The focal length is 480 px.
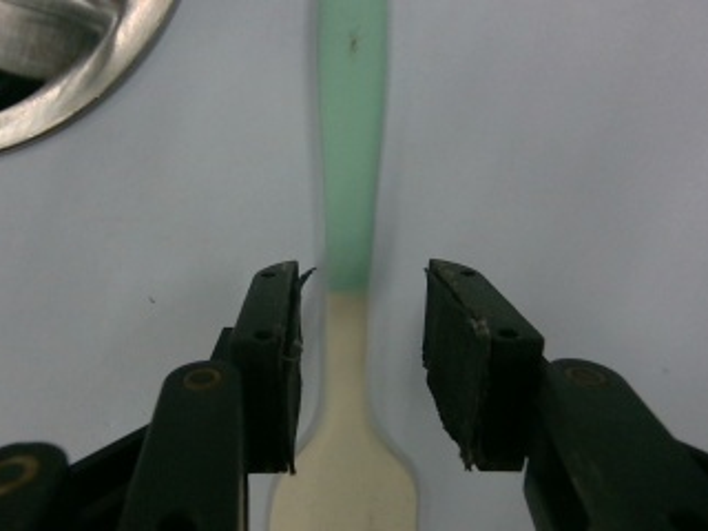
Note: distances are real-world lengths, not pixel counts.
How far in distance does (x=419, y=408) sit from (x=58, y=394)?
99 mm

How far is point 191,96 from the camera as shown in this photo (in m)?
0.12

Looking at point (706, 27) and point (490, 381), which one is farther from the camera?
point (706, 27)

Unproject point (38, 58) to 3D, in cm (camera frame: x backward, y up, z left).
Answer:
(-11.4, 5.2, 7.9)

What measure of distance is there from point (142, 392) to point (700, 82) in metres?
0.17

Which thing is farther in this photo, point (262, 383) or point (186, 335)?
point (186, 335)

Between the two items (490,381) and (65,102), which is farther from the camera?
(65,102)

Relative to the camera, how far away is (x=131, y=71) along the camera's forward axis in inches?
4.66

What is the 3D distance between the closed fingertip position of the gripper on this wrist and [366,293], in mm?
15

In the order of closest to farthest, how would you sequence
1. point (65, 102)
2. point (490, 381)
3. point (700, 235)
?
point (490, 381)
point (65, 102)
point (700, 235)

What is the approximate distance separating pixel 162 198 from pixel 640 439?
0.372ft

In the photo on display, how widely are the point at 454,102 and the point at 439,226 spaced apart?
0.107 feet

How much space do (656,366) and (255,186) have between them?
12.1cm

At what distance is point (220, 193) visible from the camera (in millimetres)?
124

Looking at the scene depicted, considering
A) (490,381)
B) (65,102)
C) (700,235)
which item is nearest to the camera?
(490,381)

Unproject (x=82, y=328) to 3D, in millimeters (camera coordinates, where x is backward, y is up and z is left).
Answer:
(-124, -17, 73)

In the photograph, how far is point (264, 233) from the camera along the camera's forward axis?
4.97 inches

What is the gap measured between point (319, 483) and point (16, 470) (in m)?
0.08

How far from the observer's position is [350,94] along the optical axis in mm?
124

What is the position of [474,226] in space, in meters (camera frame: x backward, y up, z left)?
(-0.131, 0.010, -0.032)

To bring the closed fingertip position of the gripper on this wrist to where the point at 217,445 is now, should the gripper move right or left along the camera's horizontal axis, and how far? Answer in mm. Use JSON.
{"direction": "left", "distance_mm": 19}

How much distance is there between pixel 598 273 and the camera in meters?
0.14

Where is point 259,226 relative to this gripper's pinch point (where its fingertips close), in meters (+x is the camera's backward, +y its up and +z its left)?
(-0.012, 0.018, 0.028)

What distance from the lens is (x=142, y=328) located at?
0.13m

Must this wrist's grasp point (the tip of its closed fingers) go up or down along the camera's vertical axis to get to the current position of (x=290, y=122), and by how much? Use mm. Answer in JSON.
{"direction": "up", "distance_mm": 45}

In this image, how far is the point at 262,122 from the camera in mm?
124

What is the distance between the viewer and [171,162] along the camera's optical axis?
0.403 feet
